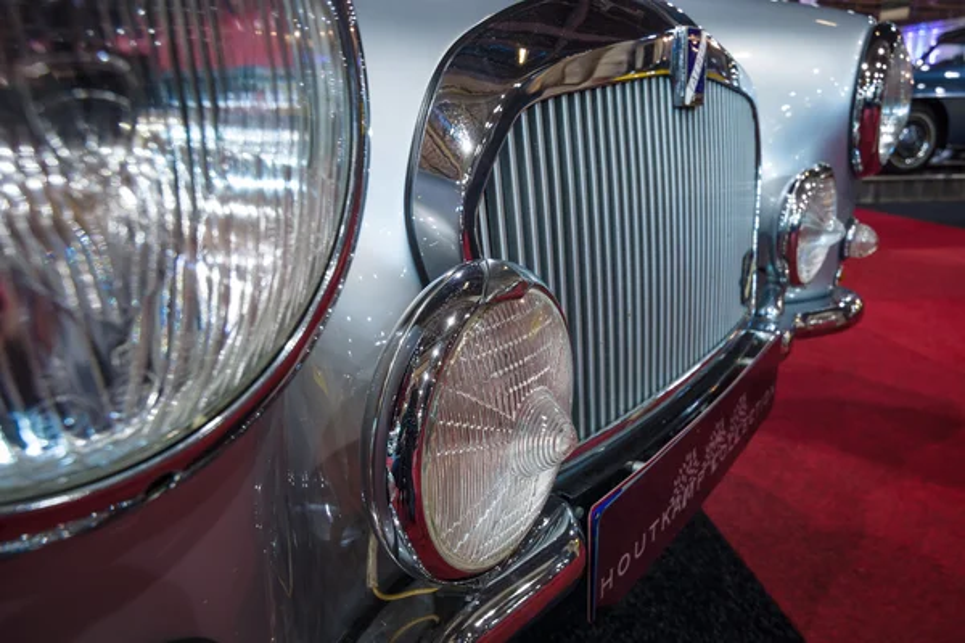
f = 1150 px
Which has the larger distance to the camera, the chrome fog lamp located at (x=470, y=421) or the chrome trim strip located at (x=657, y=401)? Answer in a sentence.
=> The chrome trim strip, it's more distant.
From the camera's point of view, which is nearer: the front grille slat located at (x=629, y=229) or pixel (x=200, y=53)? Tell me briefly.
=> Should be pixel (x=200, y=53).
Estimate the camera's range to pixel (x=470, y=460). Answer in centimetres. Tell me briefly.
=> Somewhere near 62.1 cm.
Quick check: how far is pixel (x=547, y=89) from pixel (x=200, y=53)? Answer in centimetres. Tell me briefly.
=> Straight line: 29.4 cm.
